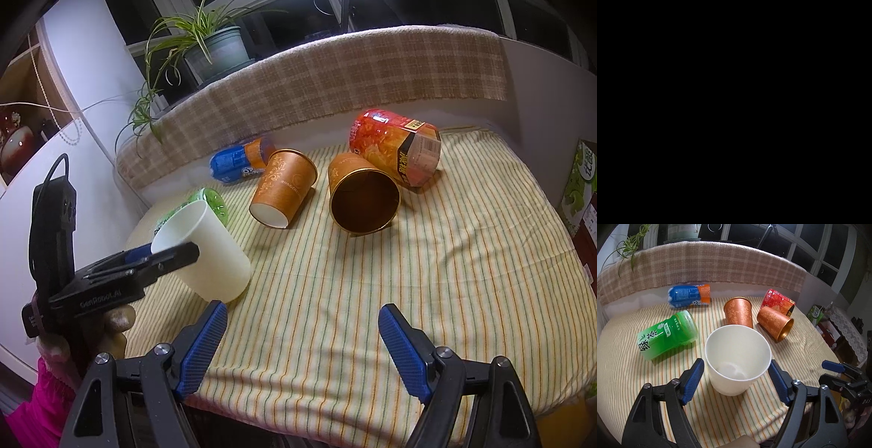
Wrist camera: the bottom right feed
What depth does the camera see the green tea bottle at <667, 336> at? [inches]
6.1

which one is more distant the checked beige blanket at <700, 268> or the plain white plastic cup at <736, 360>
checked beige blanket

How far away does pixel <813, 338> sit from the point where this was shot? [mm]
327

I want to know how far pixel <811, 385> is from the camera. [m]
0.196

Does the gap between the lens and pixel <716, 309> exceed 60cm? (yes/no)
No.

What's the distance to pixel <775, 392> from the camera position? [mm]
185

